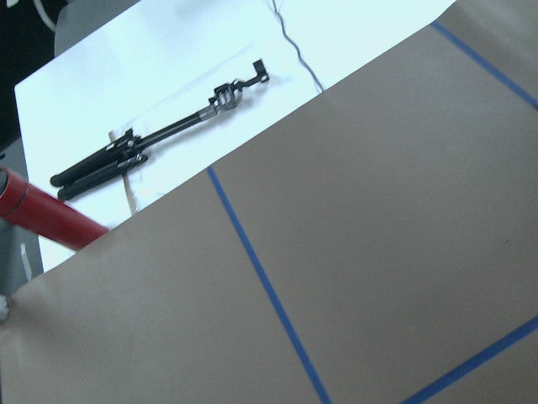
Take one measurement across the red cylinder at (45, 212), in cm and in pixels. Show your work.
Real size ≈ 6.3 cm
Endpoints: (33, 233), (54, 197)
Size in pixels = √((54 - 33)² + (233 - 197)²) = 42 px
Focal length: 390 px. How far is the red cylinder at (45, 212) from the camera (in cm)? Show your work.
Depth = focal length · real size / size in pixels = 390 · 6.3 / 42 = 58.5 cm
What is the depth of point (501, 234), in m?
0.44
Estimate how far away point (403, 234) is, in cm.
47.6
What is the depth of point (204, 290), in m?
0.53
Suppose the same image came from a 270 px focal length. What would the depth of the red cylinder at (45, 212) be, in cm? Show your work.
Depth = focal length · real size / size in pixels = 270 · 6.3 / 42 = 40.5 cm
